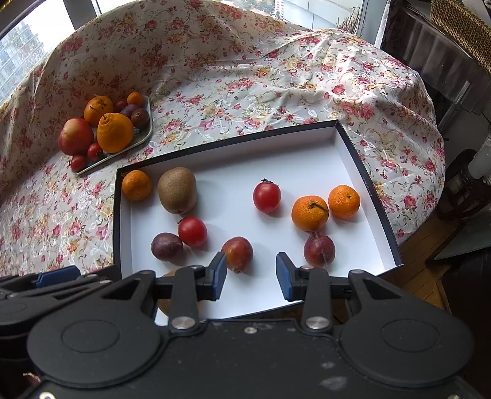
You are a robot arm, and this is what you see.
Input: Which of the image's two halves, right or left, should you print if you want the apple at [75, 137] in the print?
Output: left
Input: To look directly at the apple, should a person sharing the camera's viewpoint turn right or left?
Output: left
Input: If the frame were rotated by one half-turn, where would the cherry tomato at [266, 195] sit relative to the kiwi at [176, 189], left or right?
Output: left
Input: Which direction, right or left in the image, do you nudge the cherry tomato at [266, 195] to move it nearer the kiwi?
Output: left
